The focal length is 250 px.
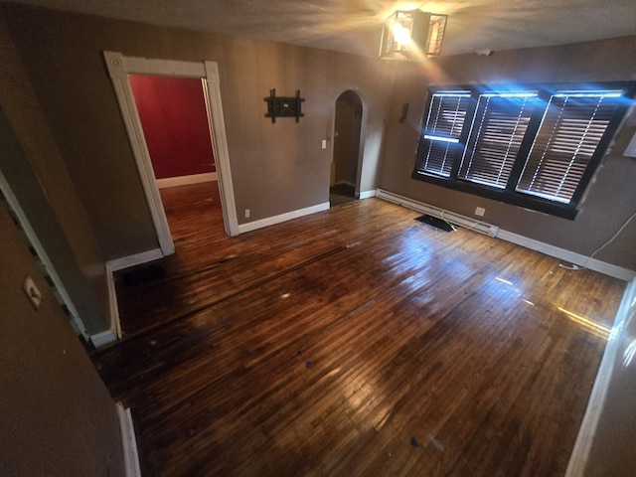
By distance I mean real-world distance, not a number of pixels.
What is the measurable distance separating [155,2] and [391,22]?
169cm

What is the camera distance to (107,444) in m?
1.17

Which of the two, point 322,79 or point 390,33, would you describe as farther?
point 322,79

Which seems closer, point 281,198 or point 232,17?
point 232,17

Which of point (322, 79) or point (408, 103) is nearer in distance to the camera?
point (322, 79)

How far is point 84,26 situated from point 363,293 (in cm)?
336

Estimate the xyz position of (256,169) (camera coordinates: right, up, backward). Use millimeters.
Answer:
(-843, 953, -3486)

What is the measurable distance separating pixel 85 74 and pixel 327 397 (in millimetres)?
3259

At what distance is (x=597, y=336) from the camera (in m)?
2.16

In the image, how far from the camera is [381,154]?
4895 millimetres

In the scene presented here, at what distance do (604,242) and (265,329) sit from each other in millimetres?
3871

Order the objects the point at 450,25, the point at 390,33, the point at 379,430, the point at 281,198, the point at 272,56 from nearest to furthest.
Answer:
1. the point at 379,430
2. the point at 390,33
3. the point at 450,25
4. the point at 272,56
5. the point at 281,198

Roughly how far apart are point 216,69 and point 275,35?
74 centimetres

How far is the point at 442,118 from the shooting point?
3971 millimetres

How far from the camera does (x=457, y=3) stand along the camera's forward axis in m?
1.78

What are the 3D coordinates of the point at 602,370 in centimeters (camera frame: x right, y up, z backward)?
(208, -96, -184)

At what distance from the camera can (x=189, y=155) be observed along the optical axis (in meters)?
5.44

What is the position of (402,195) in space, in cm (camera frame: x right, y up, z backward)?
(161, 82, -479)

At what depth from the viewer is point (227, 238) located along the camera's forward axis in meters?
3.53

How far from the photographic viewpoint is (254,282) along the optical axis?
271 cm

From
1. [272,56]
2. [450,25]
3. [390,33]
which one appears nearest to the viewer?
[390,33]

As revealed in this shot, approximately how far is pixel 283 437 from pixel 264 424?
14cm

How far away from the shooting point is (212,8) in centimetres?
192
